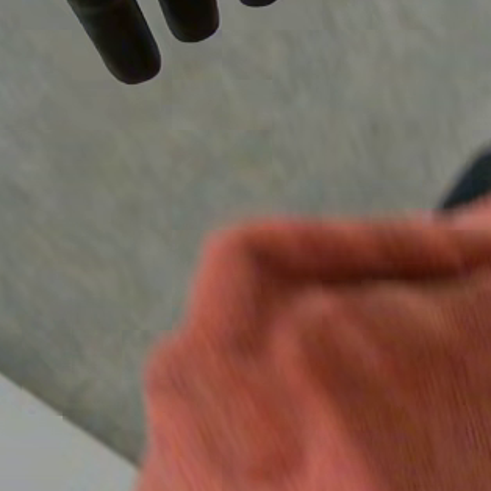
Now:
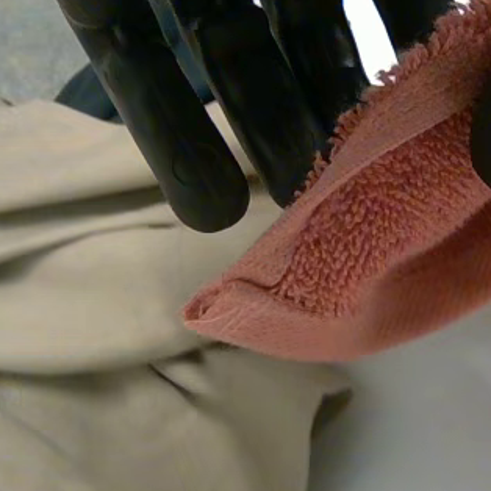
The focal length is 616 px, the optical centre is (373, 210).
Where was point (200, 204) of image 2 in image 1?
moved
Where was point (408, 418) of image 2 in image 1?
out of view
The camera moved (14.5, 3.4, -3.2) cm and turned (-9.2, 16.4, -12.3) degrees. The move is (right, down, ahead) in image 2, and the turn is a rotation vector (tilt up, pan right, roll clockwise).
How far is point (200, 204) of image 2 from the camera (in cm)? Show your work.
Match in image 1: it moved, so can't triangulate
Estimated depth ≈ 12.0 cm
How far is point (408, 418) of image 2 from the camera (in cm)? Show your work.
Match in image 1: out of view, so can't triangulate
Estimated depth ≈ 15.8 cm
